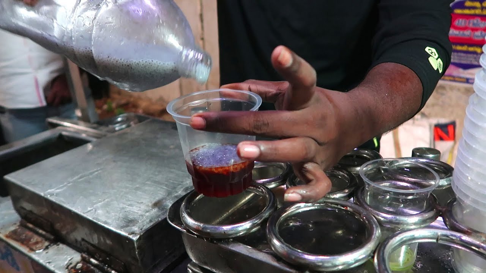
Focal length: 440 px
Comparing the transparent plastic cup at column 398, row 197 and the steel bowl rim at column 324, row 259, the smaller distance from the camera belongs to the steel bowl rim.
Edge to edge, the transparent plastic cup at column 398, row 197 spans 6.5 centimeters.
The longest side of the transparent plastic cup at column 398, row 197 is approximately 9.7 centimeters.
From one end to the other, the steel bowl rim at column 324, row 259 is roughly 8.0 centimeters.
